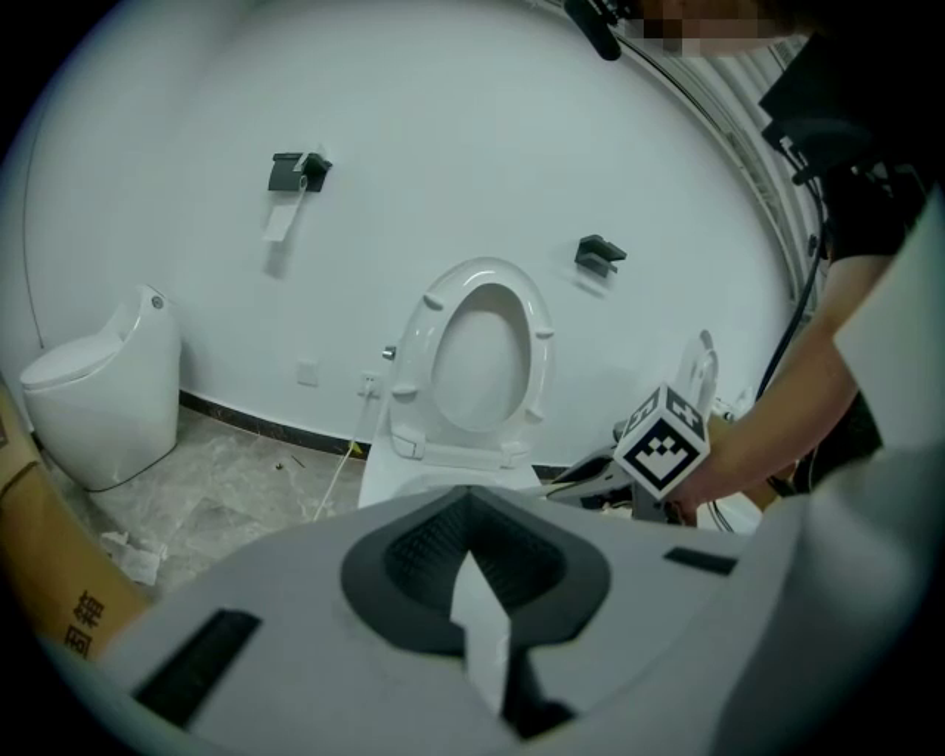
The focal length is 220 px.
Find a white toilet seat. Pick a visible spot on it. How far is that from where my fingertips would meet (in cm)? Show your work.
Where the fingertips would meet: pixel (487, 480), depth ≈ 11.0 cm
White toilet seat: pixel (424, 434), depth ≈ 45.7 cm
Ahead = object depth - fingertip depth = 45.7 - 11.0 = 34.7 cm
Right of the fingertips ≈ -10.8 cm
Down from the fingertips ≈ 6.7 cm
Distance = √(ahead² + right² + down²) = √(34.7² + (-10.8)² + 6.7²) = 37.0 cm
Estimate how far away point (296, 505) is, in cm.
57.4
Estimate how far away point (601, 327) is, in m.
0.88
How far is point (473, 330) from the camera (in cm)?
50.1
